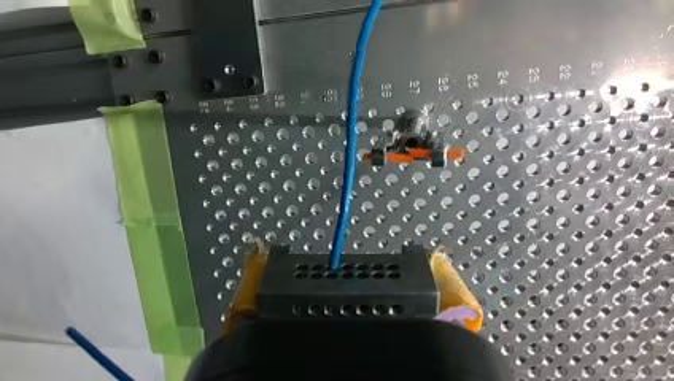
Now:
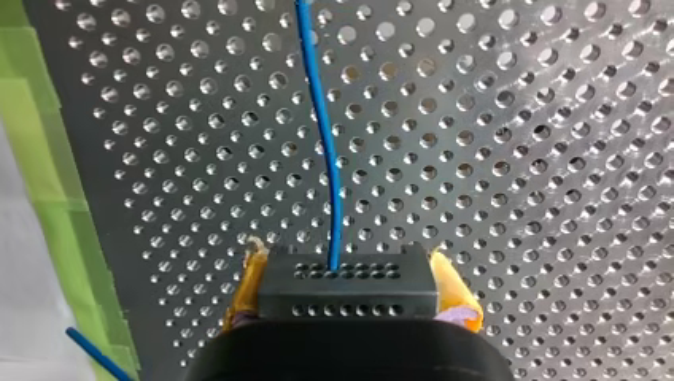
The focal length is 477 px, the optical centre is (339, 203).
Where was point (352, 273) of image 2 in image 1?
on the gripper
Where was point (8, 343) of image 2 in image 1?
out of view
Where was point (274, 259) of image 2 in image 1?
on the gripper
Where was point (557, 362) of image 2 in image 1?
out of view
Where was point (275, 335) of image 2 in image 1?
on the gripper
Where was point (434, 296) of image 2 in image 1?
on the gripper
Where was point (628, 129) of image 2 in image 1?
out of view
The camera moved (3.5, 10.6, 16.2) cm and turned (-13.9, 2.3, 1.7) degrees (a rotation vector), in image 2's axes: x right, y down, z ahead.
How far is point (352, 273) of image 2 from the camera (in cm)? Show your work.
Match in image 1: it moves with the camera, so can't triangulate
Depth ≈ 11.3 cm
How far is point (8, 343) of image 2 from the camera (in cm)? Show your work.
Match in image 1: out of view, so can't triangulate
Depth ≈ 39.5 cm
